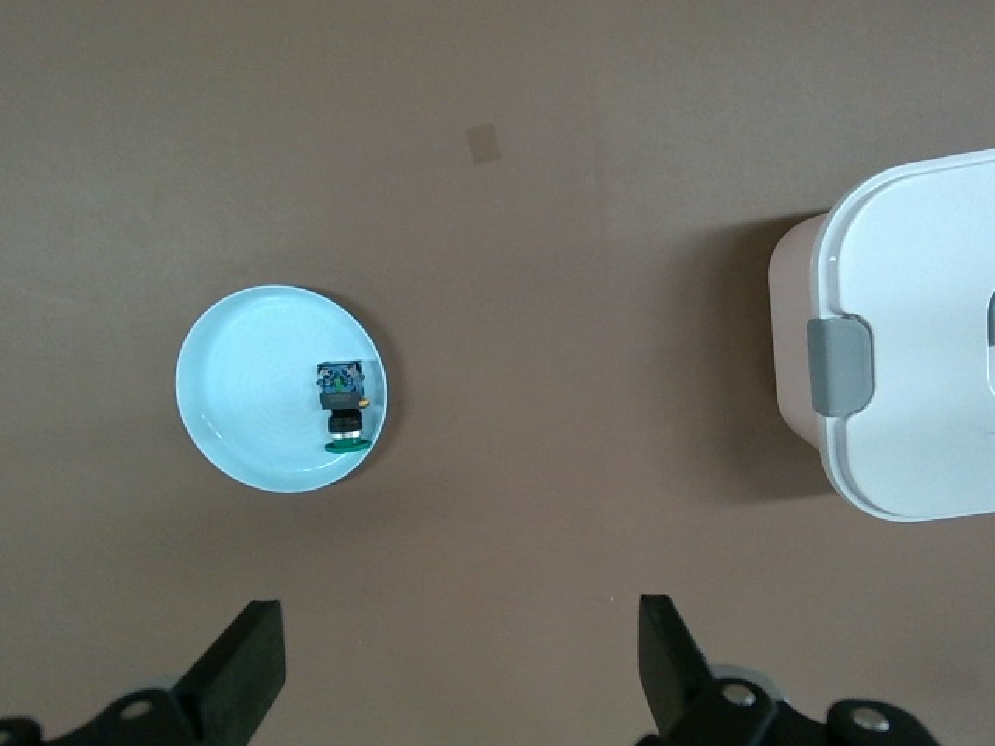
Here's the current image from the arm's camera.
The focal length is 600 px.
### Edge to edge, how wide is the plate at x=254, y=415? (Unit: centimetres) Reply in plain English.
18.4 cm, roughly.

